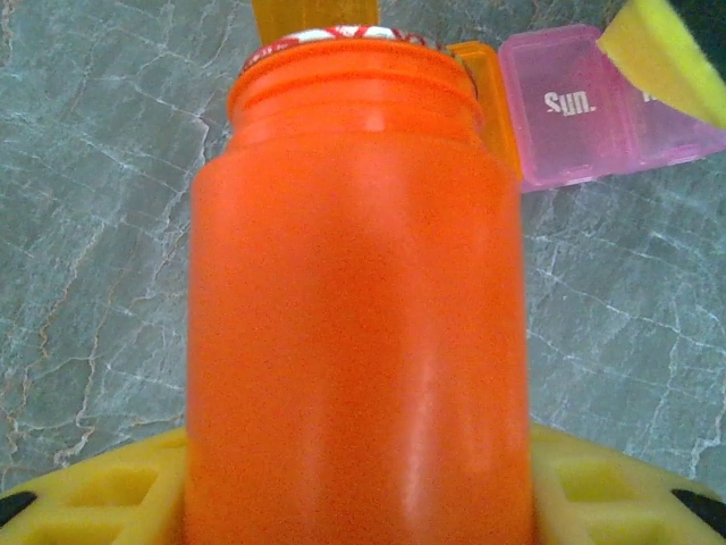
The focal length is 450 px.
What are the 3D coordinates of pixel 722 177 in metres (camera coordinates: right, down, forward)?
(0.113, -0.030, 0.137)

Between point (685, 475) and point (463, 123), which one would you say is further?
point (685, 475)

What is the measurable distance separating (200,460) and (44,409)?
0.097 m

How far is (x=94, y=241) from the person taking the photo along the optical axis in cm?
13.0

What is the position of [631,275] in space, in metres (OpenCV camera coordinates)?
(0.084, 0.001, 0.135)

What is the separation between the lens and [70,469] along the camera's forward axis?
2.64 inches

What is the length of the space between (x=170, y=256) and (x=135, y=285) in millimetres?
13

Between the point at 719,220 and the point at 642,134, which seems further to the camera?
the point at 719,220

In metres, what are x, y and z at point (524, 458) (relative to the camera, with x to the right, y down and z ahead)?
(0.024, 0.026, 0.063)

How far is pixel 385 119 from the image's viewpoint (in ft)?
0.197

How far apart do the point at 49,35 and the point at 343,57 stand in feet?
0.396

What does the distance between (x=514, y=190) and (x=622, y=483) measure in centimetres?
4.5

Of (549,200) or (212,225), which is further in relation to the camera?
(549,200)

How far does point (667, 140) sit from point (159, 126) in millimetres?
141

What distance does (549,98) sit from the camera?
11.3 cm

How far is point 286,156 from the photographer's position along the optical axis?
5.7 cm

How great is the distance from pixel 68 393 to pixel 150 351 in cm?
2.6

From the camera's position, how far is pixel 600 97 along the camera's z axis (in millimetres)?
114

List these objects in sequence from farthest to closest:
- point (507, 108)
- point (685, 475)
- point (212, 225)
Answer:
point (685, 475) > point (507, 108) > point (212, 225)

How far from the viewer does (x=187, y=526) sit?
62mm

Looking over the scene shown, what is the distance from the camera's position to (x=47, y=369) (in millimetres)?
128

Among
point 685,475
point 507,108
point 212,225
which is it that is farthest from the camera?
point 685,475

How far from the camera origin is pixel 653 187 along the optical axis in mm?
136
